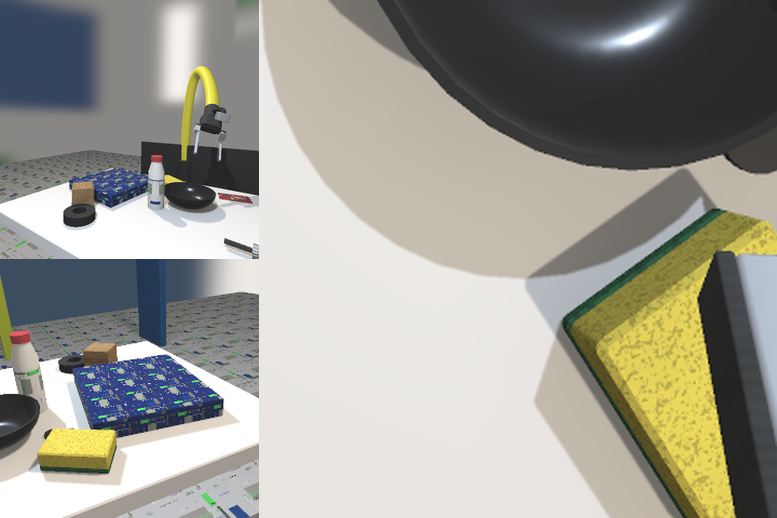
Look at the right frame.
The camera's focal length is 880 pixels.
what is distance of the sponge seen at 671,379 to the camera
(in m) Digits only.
0.23
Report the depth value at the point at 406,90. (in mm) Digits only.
226
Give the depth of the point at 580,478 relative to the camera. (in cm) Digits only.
26
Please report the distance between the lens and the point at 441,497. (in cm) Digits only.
25
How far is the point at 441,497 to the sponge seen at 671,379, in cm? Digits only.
7
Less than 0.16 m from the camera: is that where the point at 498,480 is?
No.
